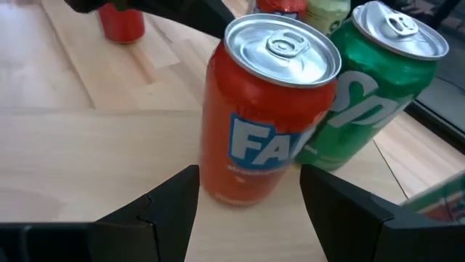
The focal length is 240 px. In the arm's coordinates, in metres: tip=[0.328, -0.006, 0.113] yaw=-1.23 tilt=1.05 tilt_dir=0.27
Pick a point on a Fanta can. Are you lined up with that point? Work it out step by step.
Fanta can: pixel (265, 109)
Where the gripper would land if lowered straight down: (231, 229)
Gap right in the image: about 0.002 m
Gap up in the image: about 0.016 m
Image right, in the arm's axes = (cos(yaw), sin(yaw)) = (cos(-1.23), sin(-1.23)) = (0.334, -0.942)
Image up, in the arm's axes = (-sin(yaw), cos(yaw)) = (0.942, 0.334)
Move = gap right * image right + gap up * image up = 0.002 * (0.334, -0.942) + 0.016 * (0.942, 0.334) = (0.016, 0.003) m
Target = tip + move = (0.328, -0.006) + (0.016, 0.003) = (0.344, -0.003) m
Length of the move = sqrt(0.016^2 + 0.003^2) = 0.016 m
Lined up (within 0.02 m)? 0.016 < 0.02, so yes
